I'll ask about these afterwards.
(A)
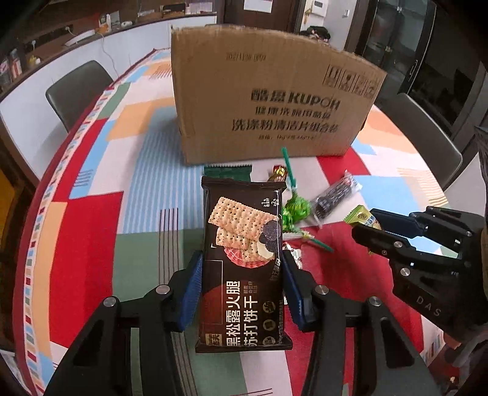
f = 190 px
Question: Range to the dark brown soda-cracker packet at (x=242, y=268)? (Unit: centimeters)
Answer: About 10.6 centimetres

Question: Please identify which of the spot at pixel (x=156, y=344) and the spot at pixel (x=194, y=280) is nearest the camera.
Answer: The spot at pixel (x=156, y=344)

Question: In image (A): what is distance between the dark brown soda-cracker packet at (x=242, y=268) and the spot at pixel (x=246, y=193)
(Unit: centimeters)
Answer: About 4.9 centimetres

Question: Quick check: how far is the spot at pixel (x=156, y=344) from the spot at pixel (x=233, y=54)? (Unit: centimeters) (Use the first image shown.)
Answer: About 17.8 centimetres

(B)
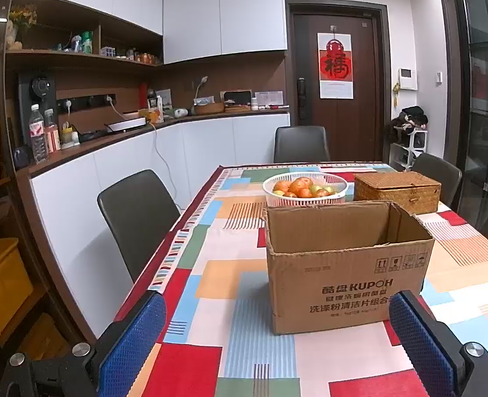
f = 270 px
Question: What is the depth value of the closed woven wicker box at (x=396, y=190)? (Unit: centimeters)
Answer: About 65.3 centimetres

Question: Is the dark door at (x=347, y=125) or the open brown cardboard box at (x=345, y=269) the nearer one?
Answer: The open brown cardboard box

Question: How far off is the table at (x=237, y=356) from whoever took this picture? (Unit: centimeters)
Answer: About 33.8 centimetres

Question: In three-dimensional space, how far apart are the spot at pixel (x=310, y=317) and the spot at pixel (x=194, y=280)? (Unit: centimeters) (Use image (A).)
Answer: About 6.1 centimetres

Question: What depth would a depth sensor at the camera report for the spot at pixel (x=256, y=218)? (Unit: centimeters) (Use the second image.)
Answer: About 77.2 centimetres

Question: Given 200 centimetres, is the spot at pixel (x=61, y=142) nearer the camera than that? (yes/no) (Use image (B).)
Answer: Yes

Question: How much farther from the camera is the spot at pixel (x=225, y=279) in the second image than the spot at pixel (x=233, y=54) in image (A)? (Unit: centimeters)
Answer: 40.6 centimetres

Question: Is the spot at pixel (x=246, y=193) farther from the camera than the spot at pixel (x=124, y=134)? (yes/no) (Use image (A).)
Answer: No

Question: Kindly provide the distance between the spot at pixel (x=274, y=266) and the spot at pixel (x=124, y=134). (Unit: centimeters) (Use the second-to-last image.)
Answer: About 29.5 centimetres

